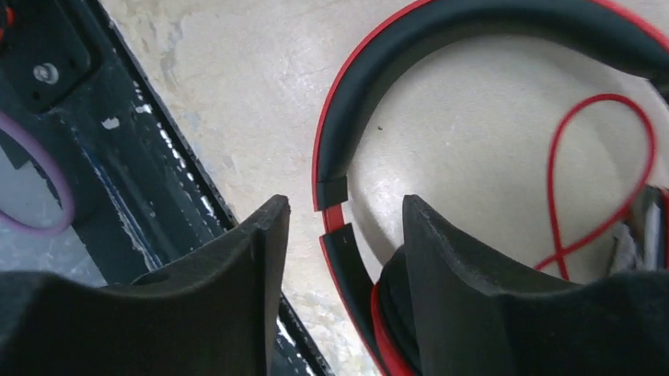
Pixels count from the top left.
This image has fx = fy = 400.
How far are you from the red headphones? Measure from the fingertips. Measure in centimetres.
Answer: 10.8 cm
